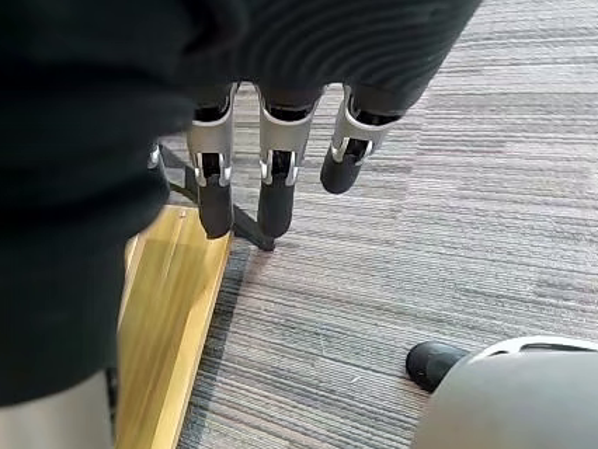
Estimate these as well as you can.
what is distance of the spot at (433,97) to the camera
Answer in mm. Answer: 670
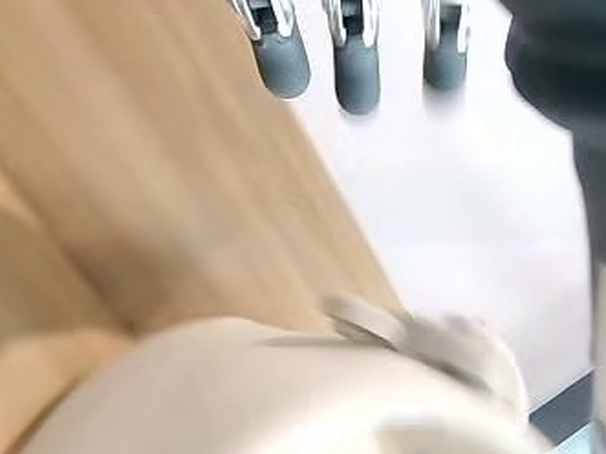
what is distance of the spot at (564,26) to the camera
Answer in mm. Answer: 46
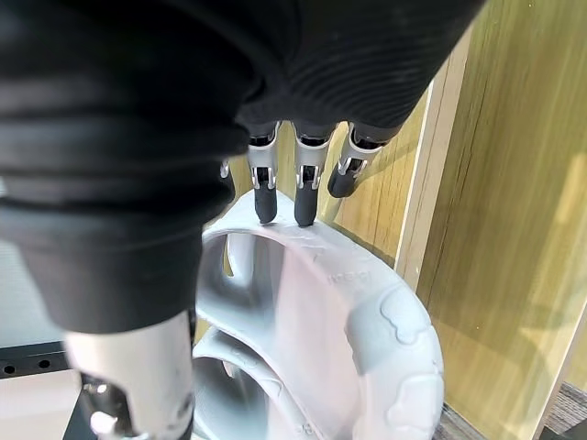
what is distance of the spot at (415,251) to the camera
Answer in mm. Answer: 138
